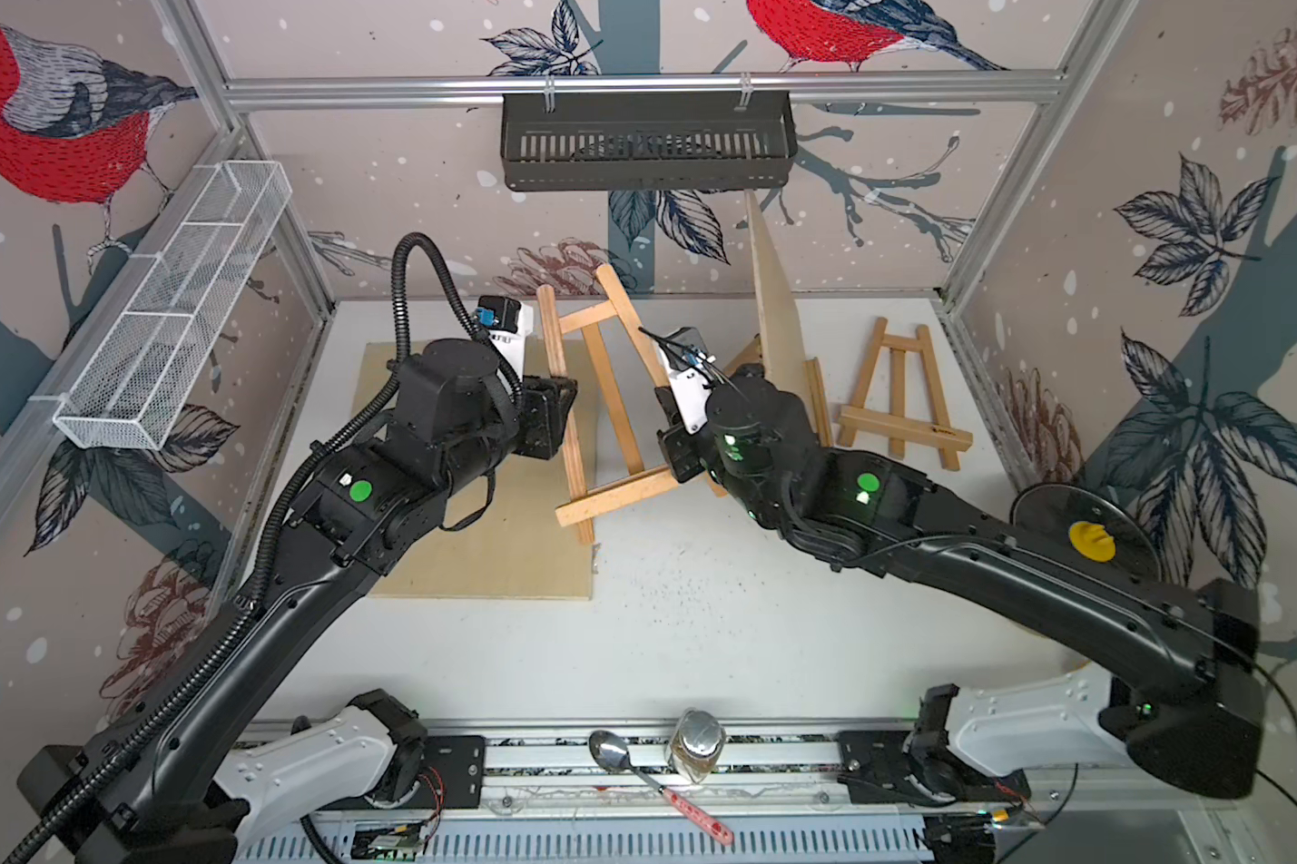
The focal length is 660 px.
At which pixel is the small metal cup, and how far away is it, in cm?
(697, 743), 67.0 cm
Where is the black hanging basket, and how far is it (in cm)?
(561, 142), 107.8 cm
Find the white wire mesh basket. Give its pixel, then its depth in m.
(124, 398), 0.706 m
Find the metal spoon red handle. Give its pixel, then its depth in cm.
(609, 752), 75.2 cm
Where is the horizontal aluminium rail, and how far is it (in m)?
(745, 93), 0.916 m
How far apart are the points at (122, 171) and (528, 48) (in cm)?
53.4
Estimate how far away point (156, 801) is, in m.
0.374
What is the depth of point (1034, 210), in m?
1.041
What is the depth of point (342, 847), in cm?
70.9
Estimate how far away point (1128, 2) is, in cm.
83.7
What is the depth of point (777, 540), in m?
0.924
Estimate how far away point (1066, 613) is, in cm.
42.6
